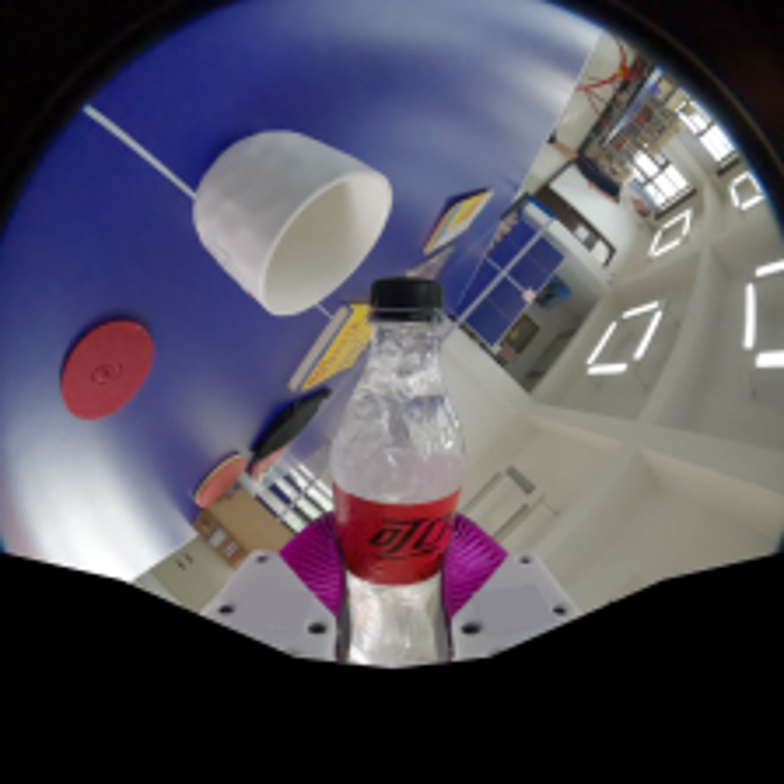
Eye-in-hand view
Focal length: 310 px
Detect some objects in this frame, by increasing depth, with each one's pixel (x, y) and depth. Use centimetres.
white cup: [288, 215]; 11.9 cm
red round coaster: [229, 470]; 54.7 cm
cardboard box: [236, 526]; 63.3 cm
black object: [299, 414]; 71.6 cm

